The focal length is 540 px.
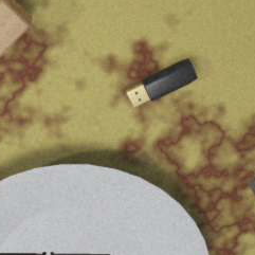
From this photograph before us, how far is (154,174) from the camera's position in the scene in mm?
393

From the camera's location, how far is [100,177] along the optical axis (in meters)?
0.367

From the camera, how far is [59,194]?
14.91 inches

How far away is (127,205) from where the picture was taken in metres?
0.388

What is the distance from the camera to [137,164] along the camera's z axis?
1.273 ft

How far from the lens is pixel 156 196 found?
37.6cm

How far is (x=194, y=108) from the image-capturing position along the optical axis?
0.376 metres

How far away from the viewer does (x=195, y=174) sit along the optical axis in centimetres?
39.6
